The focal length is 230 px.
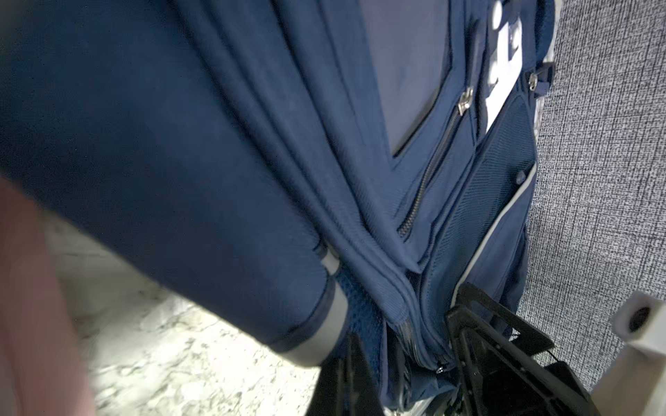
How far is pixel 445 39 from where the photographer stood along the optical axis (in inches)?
4.45

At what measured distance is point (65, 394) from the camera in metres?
0.077

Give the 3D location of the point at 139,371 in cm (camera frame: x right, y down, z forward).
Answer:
(-8.0, 6.2, 9.4)

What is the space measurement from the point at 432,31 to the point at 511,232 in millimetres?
212

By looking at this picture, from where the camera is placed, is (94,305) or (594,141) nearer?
(94,305)

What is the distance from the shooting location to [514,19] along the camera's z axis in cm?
15.5

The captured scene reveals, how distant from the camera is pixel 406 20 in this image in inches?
3.37

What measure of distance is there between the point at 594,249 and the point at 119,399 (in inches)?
27.07

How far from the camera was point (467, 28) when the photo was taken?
12.3 centimetres

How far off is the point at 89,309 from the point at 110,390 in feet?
0.109

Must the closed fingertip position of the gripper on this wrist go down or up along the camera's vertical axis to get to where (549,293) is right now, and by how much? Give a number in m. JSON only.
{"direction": "down", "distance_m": 0.123}

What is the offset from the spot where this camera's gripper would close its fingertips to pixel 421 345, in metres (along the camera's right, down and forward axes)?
(0.058, 0.036, 0.062)

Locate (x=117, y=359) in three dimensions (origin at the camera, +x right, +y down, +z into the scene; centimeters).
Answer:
(-8.3, 5.4, 8.8)

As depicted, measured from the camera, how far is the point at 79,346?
0.081 metres

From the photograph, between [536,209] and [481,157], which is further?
[536,209]

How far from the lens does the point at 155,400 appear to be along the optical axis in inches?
3.93

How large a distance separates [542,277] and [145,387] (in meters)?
0.686

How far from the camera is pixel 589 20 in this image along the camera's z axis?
16.40 inches

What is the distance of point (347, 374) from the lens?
0.070m

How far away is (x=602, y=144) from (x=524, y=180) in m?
0.358

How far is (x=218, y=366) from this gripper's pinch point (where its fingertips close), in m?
0.066

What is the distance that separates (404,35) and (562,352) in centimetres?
72.4

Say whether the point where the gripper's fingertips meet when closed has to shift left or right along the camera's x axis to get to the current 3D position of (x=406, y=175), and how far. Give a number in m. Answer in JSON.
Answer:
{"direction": "right", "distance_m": 0.032}

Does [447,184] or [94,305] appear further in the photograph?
[447,184]

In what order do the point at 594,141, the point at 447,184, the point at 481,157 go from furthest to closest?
1. the point at 594,141
2. the point at 481,157
3. the point at 447,184

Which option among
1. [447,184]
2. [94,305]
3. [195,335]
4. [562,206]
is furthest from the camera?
[562,206]

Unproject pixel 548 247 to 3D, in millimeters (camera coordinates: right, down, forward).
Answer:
(460, 78, 503)
